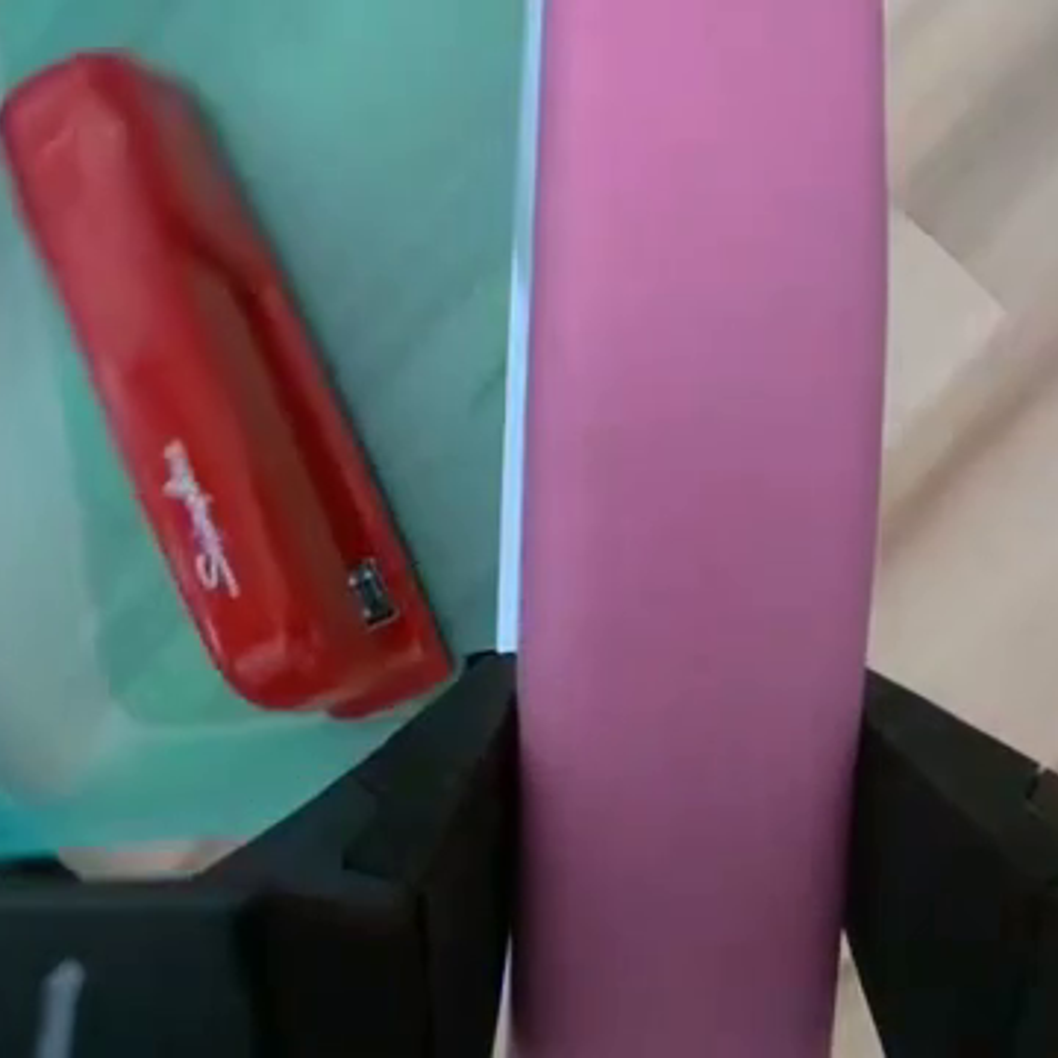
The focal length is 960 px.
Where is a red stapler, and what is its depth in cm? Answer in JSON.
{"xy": [254, 480], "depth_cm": 21.7}
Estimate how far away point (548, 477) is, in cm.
8.4
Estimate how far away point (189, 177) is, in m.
0.232
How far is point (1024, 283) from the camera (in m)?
0.248
